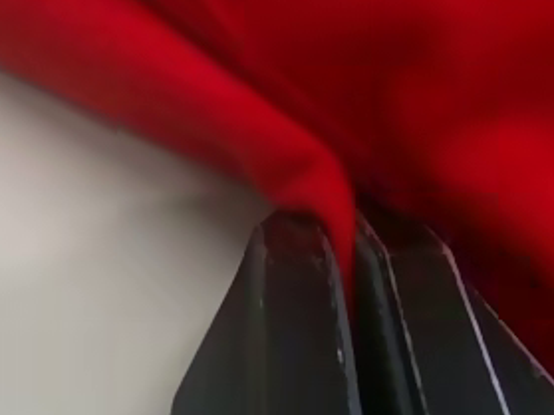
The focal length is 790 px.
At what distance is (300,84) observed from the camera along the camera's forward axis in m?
0.089

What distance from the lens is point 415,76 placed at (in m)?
0.084

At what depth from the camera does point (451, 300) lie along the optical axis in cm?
7.1

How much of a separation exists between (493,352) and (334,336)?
1.4cm

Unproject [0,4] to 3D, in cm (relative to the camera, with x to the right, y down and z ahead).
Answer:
(-3.4, -2.5, 9.3)

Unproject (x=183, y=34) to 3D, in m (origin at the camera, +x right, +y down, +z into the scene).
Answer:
(-0.011, -0.021, 0.092)

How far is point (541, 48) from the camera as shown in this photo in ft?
0.269

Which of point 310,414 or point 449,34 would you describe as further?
point 449,34

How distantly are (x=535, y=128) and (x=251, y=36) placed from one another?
0.107 feet

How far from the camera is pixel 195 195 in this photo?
98 millimetres

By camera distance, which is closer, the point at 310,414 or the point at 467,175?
the point at 310,414

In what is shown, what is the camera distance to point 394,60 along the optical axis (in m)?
0.085

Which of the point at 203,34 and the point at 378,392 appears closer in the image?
the point at 378,392

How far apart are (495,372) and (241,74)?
0.144ft

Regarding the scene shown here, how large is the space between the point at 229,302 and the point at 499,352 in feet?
0.079

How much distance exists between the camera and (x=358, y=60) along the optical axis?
0.283ft

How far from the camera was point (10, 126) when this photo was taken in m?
0.098

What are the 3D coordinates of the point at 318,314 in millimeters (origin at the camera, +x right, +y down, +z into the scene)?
(3, 9, 67)

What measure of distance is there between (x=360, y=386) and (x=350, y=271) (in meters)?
0.011

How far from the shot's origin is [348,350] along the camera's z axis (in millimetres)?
65
